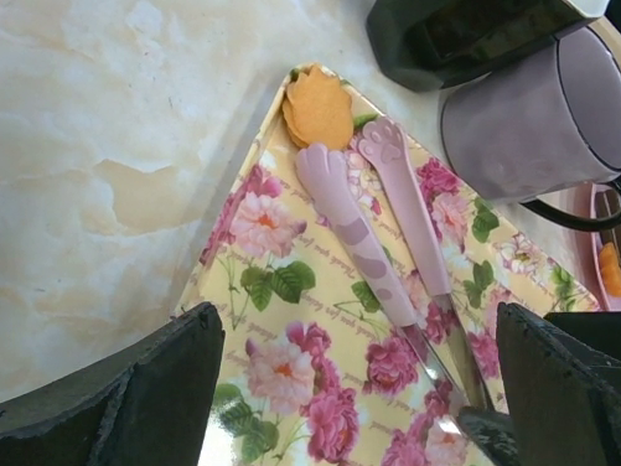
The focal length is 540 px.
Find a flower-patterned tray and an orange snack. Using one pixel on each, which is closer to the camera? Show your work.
Flower-patterned tray: pixel (340, 464), depth ≈ 23.8 cm
Orange snack: pixel (610, 272), depth ≈ 40.8 cm
Compare the depths: 23.8 < 40.8
Closer to the camera: flower-patterned tray
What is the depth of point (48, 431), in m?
0.067
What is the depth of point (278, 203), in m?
0.247
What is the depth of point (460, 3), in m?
0.260
